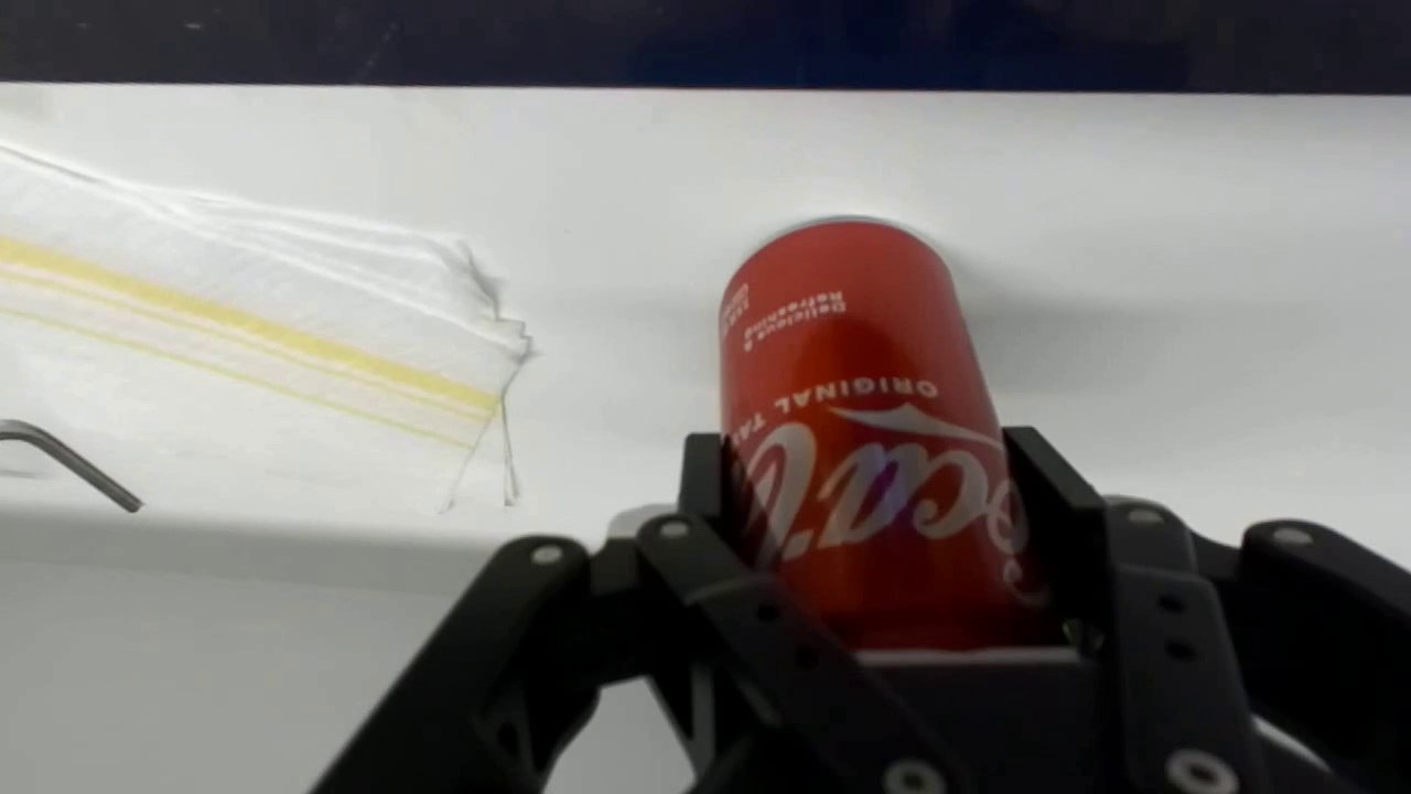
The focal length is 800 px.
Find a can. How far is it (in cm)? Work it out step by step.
Location: (848, 308)
Edges: (737, 489), (994, 414)
Span in pixels = √((994 − 737)² + (489 − 414)²) = 268 px
Actual span ≈ 5.0 cm
Distance from the camera = focal length × actual span ÷ span in pixels = 800 × 5.0 ÷ 268 = 14.9 cm
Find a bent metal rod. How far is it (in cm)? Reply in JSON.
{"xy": [73, 463], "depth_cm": 33.1}
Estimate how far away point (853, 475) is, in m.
0.136
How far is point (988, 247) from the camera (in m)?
0.182
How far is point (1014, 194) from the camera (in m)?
0.170
